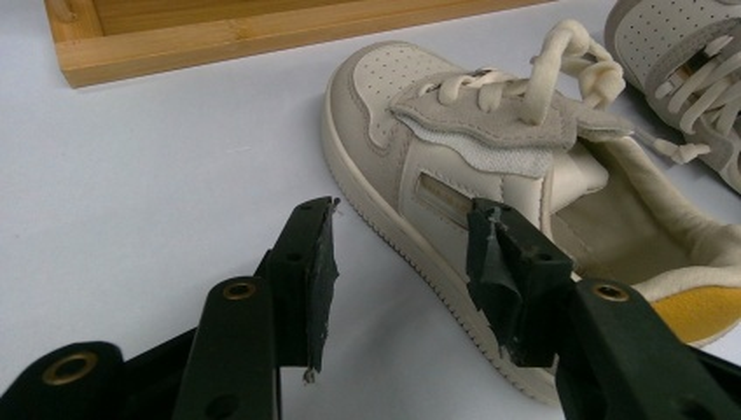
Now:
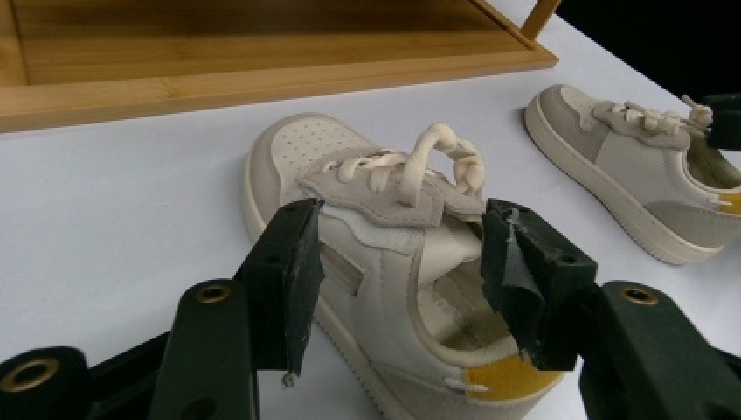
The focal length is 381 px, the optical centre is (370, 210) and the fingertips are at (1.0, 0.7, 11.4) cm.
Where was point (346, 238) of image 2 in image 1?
[455, 166]
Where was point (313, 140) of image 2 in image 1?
[399, 68]
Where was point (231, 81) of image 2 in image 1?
[300, 18]
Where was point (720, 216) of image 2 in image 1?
out of view
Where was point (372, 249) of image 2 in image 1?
[490, 175]
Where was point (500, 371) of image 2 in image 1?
[669, 310]
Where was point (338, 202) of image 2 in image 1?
[442, 126]
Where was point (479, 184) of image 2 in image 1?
[617, 94]
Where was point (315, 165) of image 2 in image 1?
[406, 92]
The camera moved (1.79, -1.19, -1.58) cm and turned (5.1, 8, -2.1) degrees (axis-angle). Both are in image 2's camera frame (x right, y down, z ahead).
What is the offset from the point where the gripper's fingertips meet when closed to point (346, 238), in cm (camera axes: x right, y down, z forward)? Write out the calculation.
Same point in image 1: (455, 166)
Lens distortion: small
Corrected for the turn = (455, 166) rotated by (-5.1, -8, 2.1) degrees = (401, 203)
Parallax in x = 401 - 346 = 55 px
Pixels from centre = 401 - 370 = 31 px
Depth = (focal length * move right - pixels from centre * move ahead) / parallax = (381 * 1.79 - 31 * (-1.58)) / 55 = (681.99 - (-48.98)) / 55 = 730.97 / 55 = 13.3 cm
Right of the camera = (x - centre x) * depth / focal length = (346 - 370) * 13.3 / 381 = -0.8 cm
Down from the camera = (y - centre y) * depth / focal length = (238 - 210) * 13.3 / 381 = 1.0 cm
Offset = (right, down, depth) - fingertips = (-0.8, 1.0, 13.3) - (1.0, 0.7, 11.4) = (-1.8, 0.3, 1.9) cm
Between the fingers? no
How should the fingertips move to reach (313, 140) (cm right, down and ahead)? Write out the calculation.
Same point in image 1: (399, 68)
Lens distortion: small
Corrected for the turn = (399, 68) rotated by (-5.1, -8, 2.1) degrees = (350, 106)
Parallax in x = 350 - 313 = 37 px
Pixels from centre = 350 - 370 = -20 px
Depth = (focal length * move right - pixels from centre * move ahead) / parallax = (381 * 1.79 - (-20) * (-1.58)) / 37 = (681.99 - 31.6) / 37 = 650.39 / 37 = 17.6 cm
Right of the camera = (x - centre x) * depth / focal length = (313 - 370) * 17.6 / 381 = -2.6 cm
Down from the camera = (y - centre y) * depth / focal length = (140 - 210) * 17.6 / 381 = -3.2 cm
Offset = (right, down, depth) - fingertips = (-2.6, -3.2, 17.6) - (1.0, 0.7, 11.4) = (-3.6, -3.9, 6.2) cm
Between the fingers? no
